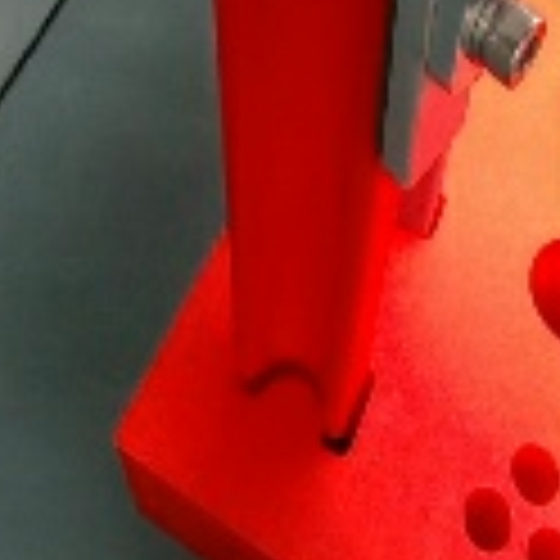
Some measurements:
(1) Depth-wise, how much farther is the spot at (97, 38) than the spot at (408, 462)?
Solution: ~5.6 in
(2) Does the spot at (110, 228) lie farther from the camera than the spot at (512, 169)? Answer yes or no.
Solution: yes
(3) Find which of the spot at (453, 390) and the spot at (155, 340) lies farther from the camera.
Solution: the spot at (155, 340)
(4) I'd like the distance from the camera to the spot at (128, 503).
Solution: ~10.7 in
